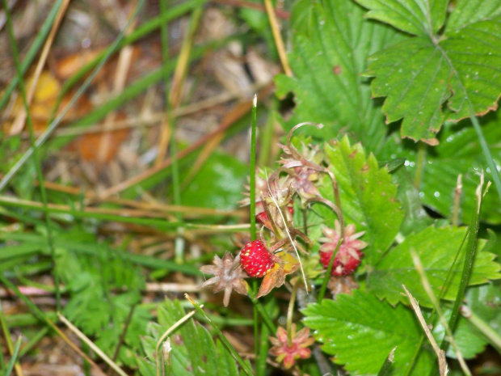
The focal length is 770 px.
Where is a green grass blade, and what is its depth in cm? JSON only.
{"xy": [468, 263], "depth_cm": 17.4}
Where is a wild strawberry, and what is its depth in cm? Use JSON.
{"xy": [344, 251], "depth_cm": 19.1}
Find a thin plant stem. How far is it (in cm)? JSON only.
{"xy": [254, 217], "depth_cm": 18.0}
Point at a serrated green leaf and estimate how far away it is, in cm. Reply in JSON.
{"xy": [365, 196], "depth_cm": 19.5}
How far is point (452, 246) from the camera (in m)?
0.19
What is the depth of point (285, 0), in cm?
27.1
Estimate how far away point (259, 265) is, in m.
0.17
